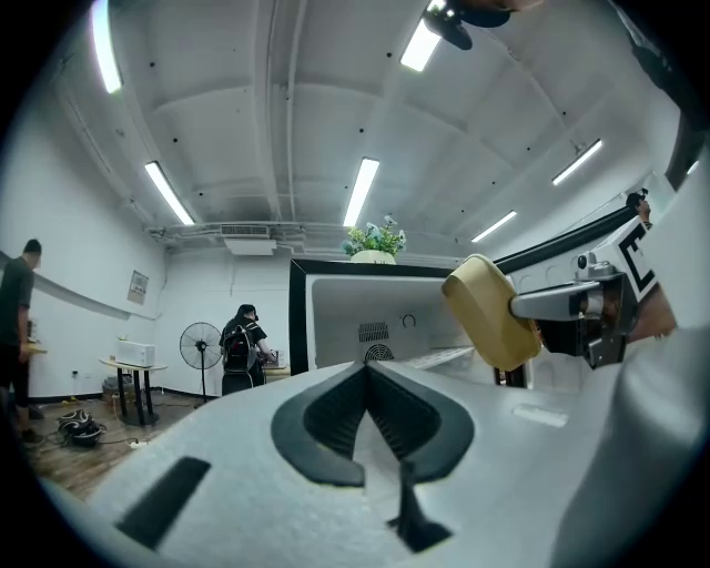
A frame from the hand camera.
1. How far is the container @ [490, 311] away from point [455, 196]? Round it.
4.1 m
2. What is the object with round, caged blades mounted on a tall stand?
A standing fan.
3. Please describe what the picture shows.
A wide-angle view shows a robotic gripper in front of an open, box-like appliance, with a second gripper holding a yellowish object and people standing in the room behind.
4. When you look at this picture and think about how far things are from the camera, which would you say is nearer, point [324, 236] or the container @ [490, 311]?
the container @ [490, 311]
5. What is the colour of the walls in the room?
The walls of the room are white.
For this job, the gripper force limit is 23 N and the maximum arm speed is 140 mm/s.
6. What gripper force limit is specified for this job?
The specified gripper force limit is 23 N.
